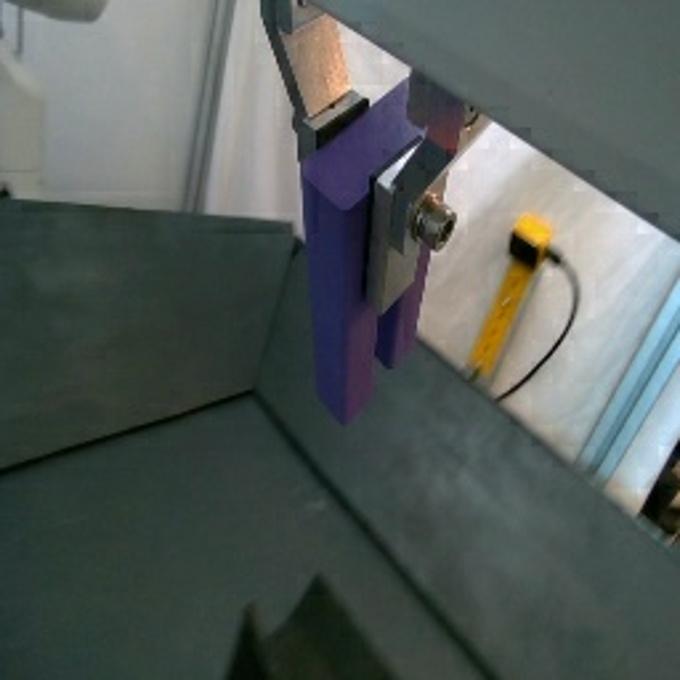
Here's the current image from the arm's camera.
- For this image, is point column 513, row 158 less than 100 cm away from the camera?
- Yes
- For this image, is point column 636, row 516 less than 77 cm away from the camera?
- Yes
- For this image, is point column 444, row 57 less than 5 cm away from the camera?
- No
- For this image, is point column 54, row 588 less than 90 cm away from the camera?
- Yes
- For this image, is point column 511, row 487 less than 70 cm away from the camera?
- Yes
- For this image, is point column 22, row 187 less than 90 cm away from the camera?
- Yes
